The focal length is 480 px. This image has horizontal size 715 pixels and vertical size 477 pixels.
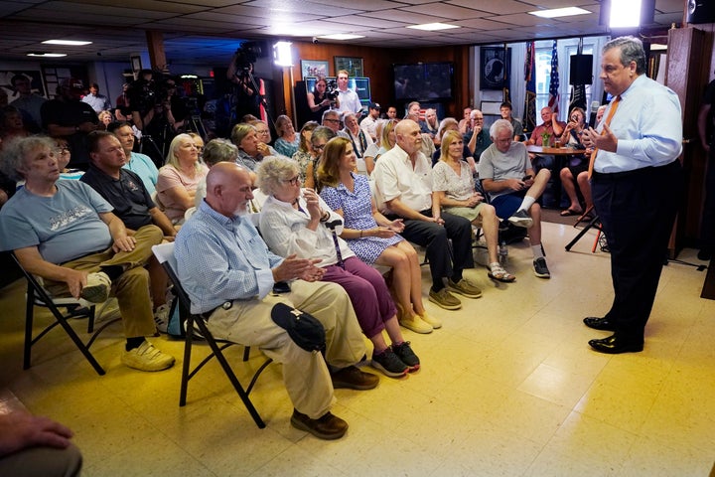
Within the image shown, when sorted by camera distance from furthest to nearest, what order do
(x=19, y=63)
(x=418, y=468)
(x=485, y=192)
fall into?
(x=19, y=63)
(x=485, y=192)
(x=418, y=468)

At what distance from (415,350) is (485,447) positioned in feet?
2.77

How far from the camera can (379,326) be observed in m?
2.45

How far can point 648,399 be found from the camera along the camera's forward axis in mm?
2154

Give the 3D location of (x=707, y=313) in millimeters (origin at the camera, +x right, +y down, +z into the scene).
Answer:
(2126, 455, 2945)

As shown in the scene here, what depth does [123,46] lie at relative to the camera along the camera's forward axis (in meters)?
7.93

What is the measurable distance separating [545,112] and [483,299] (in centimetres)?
430

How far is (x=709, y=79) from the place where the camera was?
3.84 metres

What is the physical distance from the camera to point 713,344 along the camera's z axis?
259cm

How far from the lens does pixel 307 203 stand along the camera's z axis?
2457mm

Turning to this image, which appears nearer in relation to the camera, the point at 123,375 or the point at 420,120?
the point at 123,375

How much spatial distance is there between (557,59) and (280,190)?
8.84 meters

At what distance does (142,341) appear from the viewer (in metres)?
2.64

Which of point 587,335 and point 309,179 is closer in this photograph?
point 587,335

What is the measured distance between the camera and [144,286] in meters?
2.56

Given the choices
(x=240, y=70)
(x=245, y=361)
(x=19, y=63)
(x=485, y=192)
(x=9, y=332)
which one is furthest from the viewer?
(x=19, y=63)

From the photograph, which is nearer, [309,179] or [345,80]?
[309,179]

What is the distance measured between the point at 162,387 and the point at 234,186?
3.79 ft

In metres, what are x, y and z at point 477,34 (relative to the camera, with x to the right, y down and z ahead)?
(1.96, -3.35, 7.95)

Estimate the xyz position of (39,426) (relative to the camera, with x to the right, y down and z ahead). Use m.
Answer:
(-0.70, 0.41, 1.07)

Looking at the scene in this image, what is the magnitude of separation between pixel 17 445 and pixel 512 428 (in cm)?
172

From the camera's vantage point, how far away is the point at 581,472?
1.76 m

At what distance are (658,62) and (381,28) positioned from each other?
12.5ft
